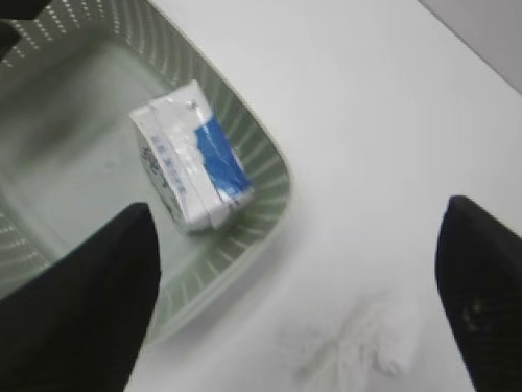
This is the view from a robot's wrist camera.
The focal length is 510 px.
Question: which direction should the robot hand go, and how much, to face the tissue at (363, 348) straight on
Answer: To center the tissue at (363, 348) on the tool axis, the gripper moves 4.5 cm right and 21.5 cm down.

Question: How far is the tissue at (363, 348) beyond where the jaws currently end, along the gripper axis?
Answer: In the gripper's forward direction, the gap from the tips to the tissue at (363, 348) measures 16.9 cm.

